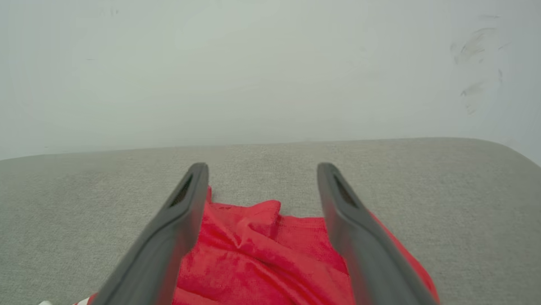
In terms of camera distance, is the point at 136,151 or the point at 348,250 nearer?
the point at 348,250

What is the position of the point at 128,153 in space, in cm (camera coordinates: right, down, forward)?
(-28.2, 0.1, 53.1)

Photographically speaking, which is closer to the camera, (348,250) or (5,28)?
(348,250)

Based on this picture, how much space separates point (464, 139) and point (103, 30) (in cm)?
77.0

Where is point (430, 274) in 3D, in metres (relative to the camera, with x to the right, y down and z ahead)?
(0.147, 0.112, 0.252)

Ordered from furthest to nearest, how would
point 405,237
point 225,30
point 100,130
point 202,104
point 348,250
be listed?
point 100,130, point 202,104, point 225,30, point 405,237, point 348,250

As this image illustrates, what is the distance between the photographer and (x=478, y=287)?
0.239 m

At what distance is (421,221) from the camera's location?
30.7cm

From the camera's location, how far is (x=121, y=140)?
0.739 metres

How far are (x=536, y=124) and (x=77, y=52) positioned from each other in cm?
107.9

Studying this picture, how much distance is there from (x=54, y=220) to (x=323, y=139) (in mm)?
553

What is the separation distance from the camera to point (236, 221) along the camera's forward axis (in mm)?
303

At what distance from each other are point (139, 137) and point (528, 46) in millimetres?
907

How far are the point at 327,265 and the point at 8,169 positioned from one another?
659 millimetres

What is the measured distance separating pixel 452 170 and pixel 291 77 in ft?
1.195

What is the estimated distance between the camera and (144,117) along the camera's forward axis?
69.6cm

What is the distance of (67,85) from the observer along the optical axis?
67.1cm

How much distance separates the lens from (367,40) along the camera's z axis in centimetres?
56.9

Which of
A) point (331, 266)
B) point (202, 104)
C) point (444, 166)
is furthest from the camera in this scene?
point (202, 104)

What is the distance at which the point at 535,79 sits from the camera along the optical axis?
0.574 metres

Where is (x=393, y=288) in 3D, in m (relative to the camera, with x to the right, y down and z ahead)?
(0.029, 0.032, 0.065)

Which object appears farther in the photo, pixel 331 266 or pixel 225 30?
pixel 225 30

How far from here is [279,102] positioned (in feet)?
2.125
